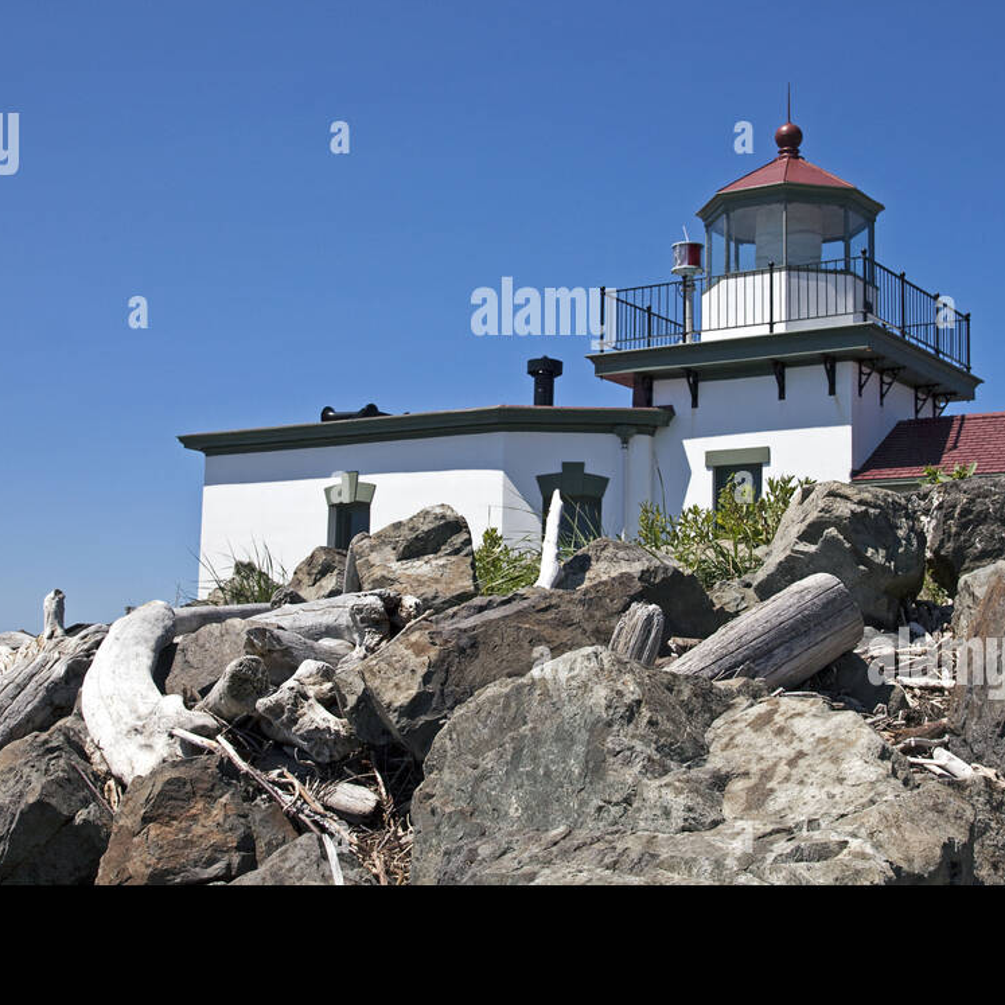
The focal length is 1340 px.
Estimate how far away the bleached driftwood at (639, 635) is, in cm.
704.7
